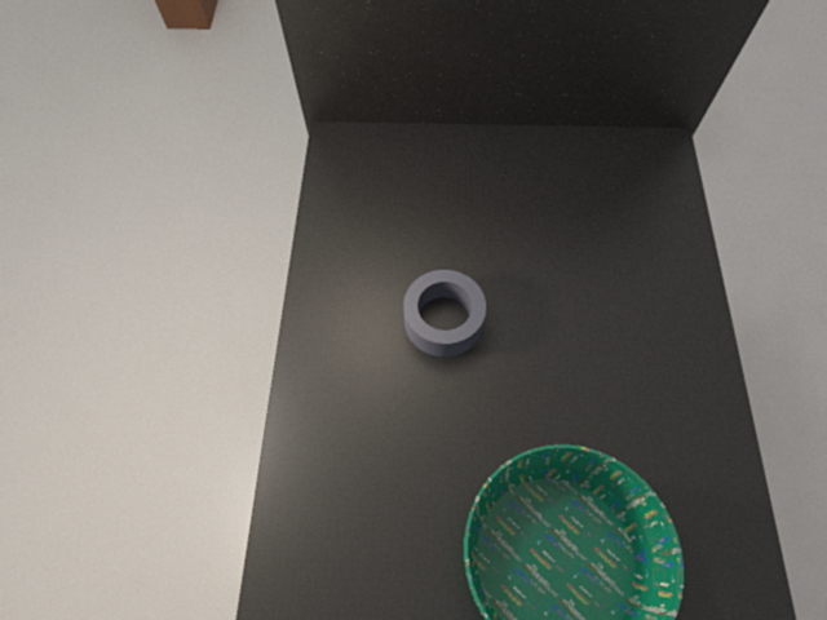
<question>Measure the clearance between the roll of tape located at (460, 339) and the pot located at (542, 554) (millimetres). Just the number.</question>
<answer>178</answer>
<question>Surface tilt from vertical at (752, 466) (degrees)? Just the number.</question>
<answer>90</answer>
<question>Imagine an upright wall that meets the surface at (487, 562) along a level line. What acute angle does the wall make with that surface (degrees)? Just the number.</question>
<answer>90</answer>
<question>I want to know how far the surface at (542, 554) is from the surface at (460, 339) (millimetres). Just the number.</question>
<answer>286</answer>
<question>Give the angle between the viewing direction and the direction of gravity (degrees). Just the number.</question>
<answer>26</answer>
